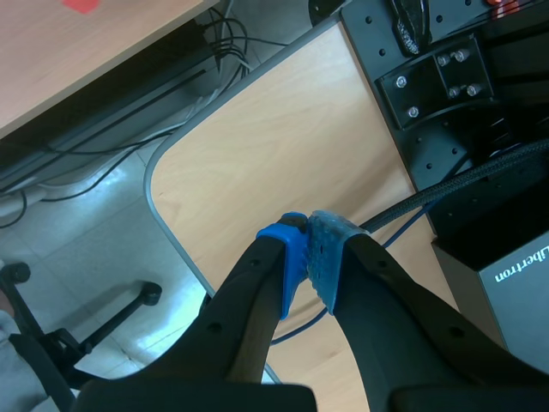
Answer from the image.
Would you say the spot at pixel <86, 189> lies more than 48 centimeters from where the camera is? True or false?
true
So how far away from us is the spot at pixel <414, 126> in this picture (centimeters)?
It's about 31.9 centimeters away.
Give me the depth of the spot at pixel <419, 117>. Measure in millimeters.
Roughly 315 millimeters.
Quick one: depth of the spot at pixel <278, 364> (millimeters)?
Roughly 398 millimeters from the viewpoint.
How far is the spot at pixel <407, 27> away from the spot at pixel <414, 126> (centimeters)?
It comes to 8.8 centimeters.
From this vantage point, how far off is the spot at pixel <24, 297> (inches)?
That's 44.7 inches.
